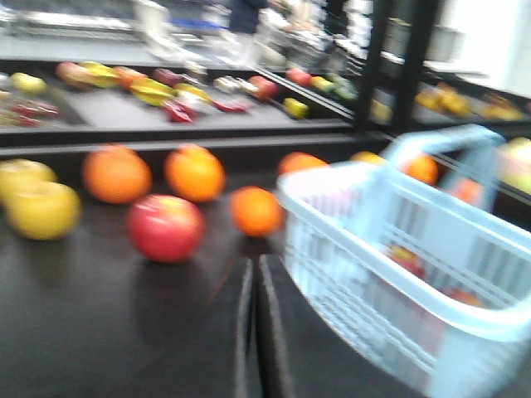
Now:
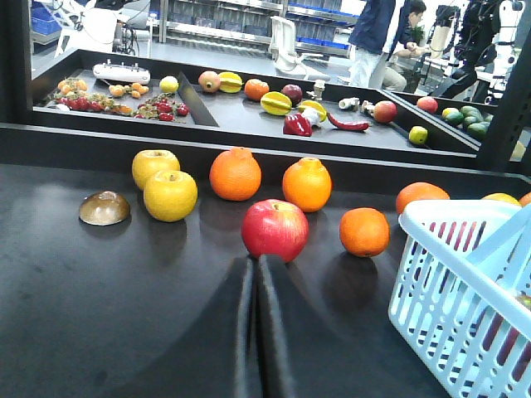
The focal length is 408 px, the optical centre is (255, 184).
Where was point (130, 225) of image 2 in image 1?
[1, 251]
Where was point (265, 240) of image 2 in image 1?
[157, 240]
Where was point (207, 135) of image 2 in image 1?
[81, 137]
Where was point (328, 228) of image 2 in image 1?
[223, 215]
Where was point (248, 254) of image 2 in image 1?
[142, 259]
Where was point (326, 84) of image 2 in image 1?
[208, 70]
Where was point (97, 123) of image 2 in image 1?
out of view
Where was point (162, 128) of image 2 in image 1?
[26, 137]
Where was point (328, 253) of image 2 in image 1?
[226, 240]
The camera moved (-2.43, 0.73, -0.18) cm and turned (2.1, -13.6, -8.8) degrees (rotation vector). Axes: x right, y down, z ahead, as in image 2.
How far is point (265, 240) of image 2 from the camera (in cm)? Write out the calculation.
In image 1: (157, 240)
Lens distortion: small
Without the rotation = (157, 240) rotated by (-2.1, 13.6, 8.8) degrees = (247, 245)
Shift in x = 247 - 265 = -18 px
Pixels from centre = 247 - 255 = -8 px
Depth = (focal length * move right - pixels from centre * move ahead) / shift = (408 * (-2.43) - (-8) * (-0.18)) / (-18) = (-991.44 - 1.44) / (-18) = -992.88 / (-18) = 55.2 cm
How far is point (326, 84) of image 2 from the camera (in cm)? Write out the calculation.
In image 1: (208, 70)
Lens distortion: small
Without the rotation = (208, 70) rotated by (-2.1, 13.6, 8.8) degrees = (322, 87)
Shift in x = 322 - 326 = -4 px, too small to triangulate
Estimated depth: about 162.1 cm
